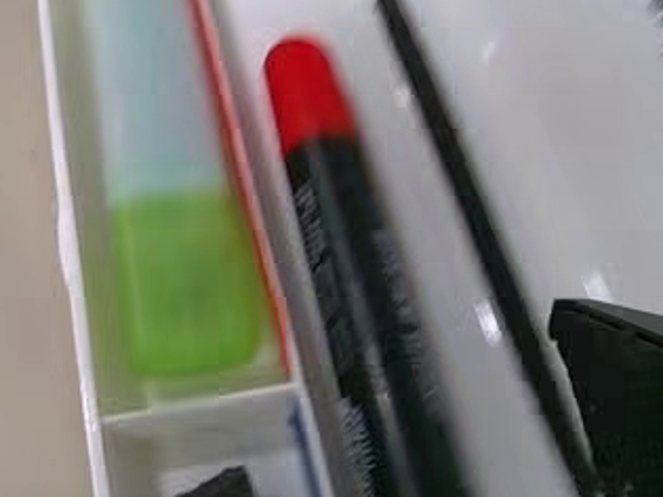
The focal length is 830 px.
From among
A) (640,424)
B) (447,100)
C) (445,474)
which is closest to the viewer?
(640,424)

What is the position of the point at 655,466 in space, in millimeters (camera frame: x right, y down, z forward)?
(31, 21, 86)

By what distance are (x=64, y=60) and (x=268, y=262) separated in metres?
0.078

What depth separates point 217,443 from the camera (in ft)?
0.525

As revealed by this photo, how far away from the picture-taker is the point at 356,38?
0.213 metres

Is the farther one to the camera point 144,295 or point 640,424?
point 144,295

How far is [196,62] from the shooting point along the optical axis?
19.5cm

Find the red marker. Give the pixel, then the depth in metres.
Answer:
(363,316), 0.165 metres

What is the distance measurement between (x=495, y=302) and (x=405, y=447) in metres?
0.041

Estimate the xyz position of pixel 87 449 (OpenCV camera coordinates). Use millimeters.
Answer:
(-48, 40, 160)

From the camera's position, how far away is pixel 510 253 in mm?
182

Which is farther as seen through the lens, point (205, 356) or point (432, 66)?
point (432, 66)

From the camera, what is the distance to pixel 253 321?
0.538 feet

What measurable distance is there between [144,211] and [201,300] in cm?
2.3

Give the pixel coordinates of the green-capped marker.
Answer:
[167, 209]

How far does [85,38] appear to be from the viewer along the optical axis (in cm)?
20.1

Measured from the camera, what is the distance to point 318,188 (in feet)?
0.578

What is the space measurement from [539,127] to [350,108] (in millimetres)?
41

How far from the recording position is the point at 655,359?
87 mm
